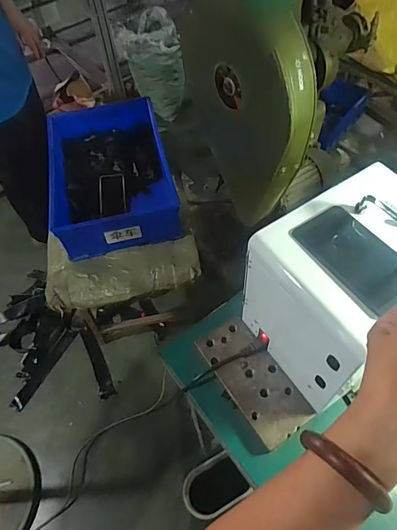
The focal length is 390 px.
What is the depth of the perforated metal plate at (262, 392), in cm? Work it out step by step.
Edges: (215, 329), (293, 433)
Actual size ≈ 23.0 cm
Size in the image = √((293 − 215)² + (433 − 329)²) = 130 px
Depth = focal length × actual size ÷ size in the image = 390 × 23.0 ÷ 130 = 69.0 cm
